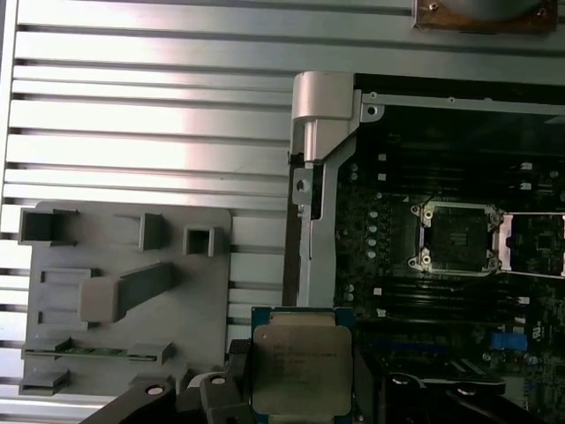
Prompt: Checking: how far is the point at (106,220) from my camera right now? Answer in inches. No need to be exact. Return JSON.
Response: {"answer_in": 15}

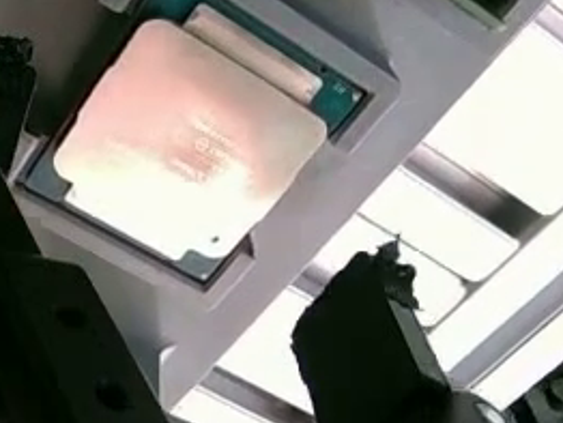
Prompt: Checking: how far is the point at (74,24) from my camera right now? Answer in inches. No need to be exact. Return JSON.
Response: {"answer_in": 6}

